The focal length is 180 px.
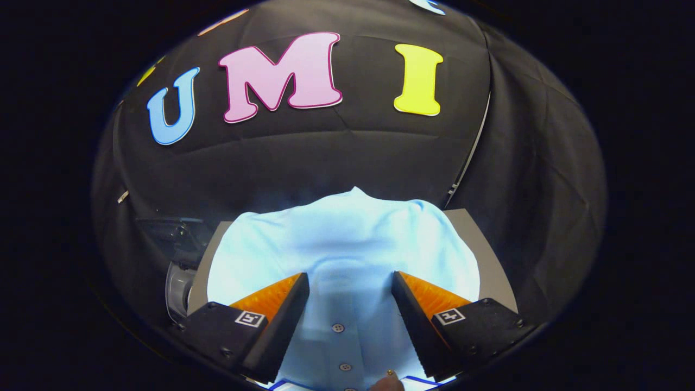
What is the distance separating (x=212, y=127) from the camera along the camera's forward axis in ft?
1.210

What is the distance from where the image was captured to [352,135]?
47.7 cm

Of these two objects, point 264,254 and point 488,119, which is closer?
point 264,254

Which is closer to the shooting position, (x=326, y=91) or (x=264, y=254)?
(x=264, y=254)

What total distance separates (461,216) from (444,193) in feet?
1.735

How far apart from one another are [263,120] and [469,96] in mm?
644

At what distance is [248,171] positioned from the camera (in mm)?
503

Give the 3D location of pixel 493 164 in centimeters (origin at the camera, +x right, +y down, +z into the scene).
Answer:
(49.6, -15.4, 46.7)

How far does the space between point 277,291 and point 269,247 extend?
77 millimetres

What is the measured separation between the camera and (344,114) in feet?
1.411

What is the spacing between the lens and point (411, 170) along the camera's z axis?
583mm

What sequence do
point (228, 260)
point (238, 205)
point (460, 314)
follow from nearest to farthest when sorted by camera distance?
point (460, 314)
point (228, 260)
point (238, 205)

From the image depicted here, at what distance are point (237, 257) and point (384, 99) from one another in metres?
0.514

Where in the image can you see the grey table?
[488,255]

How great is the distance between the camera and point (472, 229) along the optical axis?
0.642 ft

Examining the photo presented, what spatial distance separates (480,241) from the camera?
179 millimetres

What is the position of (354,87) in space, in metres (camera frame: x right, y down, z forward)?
(0.004, -0.348, 0.375)

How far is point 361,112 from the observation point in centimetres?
43.0
